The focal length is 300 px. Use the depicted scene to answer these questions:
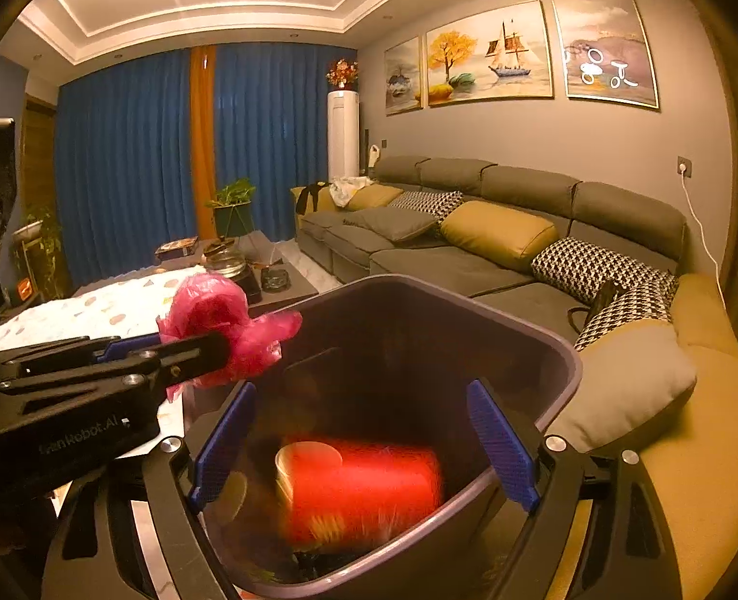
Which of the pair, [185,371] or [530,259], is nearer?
[185,371]

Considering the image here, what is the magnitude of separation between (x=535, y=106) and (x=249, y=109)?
2700 mm

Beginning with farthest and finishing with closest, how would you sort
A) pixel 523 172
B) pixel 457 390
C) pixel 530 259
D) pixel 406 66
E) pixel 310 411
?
pixel 406 66 > pixel 523 172 > pixel 530 259 > pixel 310 411 > pixel 457 390

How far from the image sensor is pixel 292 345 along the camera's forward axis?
0.932 feet

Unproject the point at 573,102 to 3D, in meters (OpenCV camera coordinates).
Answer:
(1.178, -1.132, 1.115)

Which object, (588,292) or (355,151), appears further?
(355,151)

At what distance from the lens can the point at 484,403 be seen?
9.7 cm

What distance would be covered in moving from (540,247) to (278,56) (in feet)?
10.710

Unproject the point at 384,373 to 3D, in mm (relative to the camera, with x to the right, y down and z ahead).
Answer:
(18, 85, 338)

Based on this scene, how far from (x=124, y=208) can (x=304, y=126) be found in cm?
216.6

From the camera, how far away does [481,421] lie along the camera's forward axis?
0.097 m

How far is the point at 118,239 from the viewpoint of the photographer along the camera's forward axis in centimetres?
226.3

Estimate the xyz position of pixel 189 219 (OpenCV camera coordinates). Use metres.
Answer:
(-1.873, -0.854, 2.634)

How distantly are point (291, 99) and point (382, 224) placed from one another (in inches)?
86.84

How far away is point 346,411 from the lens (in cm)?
32.8

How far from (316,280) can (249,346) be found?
2.085 m

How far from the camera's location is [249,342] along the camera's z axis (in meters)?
0.135

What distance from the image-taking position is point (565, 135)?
1.257 metres

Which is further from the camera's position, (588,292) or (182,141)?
(182,141)

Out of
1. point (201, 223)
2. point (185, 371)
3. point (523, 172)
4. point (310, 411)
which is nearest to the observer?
point (185, 371)

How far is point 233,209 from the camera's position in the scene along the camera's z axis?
3.831 feet

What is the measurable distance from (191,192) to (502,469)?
3.313 m

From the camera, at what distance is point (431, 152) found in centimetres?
230.0
